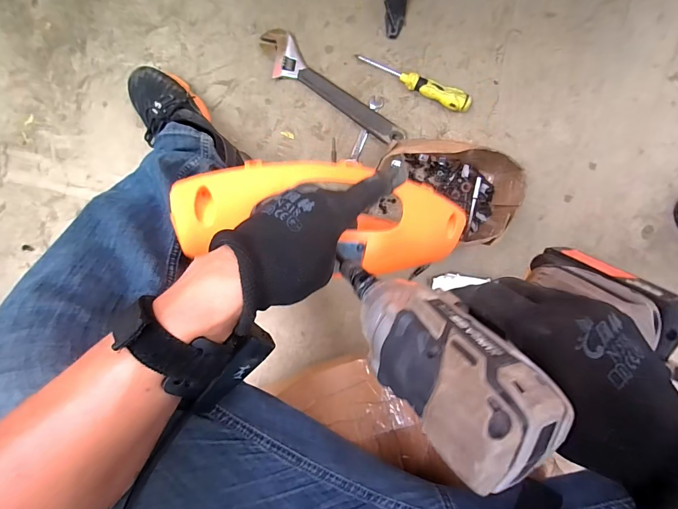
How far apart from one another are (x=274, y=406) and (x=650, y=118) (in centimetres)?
70.9

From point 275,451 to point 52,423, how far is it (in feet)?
0.56

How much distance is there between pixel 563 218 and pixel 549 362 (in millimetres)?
499

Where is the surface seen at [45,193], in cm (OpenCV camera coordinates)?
(-55.7, -11.6, 65.2)

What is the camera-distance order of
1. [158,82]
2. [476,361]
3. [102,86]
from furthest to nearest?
[102,86]
[158,82]
[476,361]

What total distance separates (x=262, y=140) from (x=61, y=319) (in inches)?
17.30

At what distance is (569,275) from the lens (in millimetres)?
274

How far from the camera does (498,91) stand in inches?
22.40

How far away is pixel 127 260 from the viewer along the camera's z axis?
13.09 inches

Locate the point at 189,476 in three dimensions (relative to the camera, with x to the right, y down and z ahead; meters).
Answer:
(-0.112, 0.166, 0.258)

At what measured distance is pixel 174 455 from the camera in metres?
0.25

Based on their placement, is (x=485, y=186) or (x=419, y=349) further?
(x=485, y=186)

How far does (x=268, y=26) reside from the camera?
589mm

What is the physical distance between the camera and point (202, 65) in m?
0.61

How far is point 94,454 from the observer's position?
182mm

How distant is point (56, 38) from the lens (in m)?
0.62

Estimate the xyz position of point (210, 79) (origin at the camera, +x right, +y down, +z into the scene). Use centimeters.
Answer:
(-22.7, -30.9, 60.7)

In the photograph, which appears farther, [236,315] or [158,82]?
[158,82]

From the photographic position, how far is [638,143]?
563mm

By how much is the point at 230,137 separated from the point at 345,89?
22.2cm

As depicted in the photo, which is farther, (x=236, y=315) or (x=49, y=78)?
(x=49, y=78)

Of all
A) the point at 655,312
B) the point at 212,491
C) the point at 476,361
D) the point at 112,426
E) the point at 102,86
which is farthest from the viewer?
the point at 102,86

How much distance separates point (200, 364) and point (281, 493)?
161 mm
